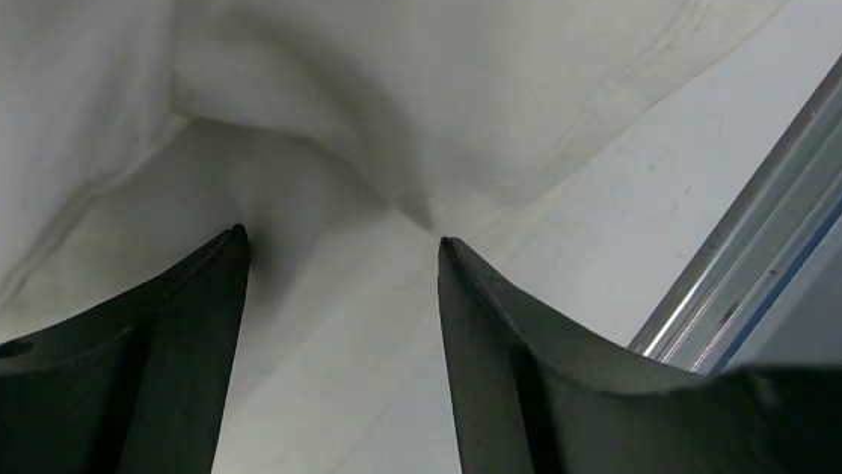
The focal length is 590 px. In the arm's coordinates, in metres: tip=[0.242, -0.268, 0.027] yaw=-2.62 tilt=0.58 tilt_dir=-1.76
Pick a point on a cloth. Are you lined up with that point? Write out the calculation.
Cloth: pixel (346, 33)
Where the gripper would land: (330, 230)
Gap right in the image: about -0.001 m
Gap up in the image: about 0.055 m
Image right, in the arm's axes = (cos(yaw), sin(yaw)) = (cos(-2.62), sin(-2.62)) = (-0.867, -0.498)
Image up, in the arm's axes = (-sin(yaw), cos(yaw)) = (0.498, -0.867)
Move = gap right * image right + gap up * image up = -0.001 * (-0.867, -0.498) + 0.055 * (0.498, -0.867) = (0.028, -0.047) m
Target = tip + move = (0.242, -0.268) + (0.028, -0.047) = (0.270, -0.315) m
Distance to move = sqrt(0.028^2 + (-0.047)^2) = 0.055 m
Lined up (within 0.02 m)? 0.055 >= 0.02, so no
